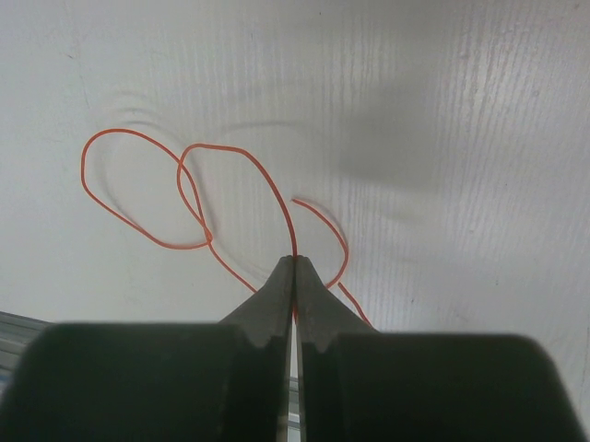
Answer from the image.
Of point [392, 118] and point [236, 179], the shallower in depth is point [392, 118].
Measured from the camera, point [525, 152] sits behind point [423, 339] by 0.14 m.
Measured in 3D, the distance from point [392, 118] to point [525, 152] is 0.06 m.
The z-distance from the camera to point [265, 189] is 0.21 m.
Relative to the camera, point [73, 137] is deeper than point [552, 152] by 0.07 m.
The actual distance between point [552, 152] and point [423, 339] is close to 0.18 m.
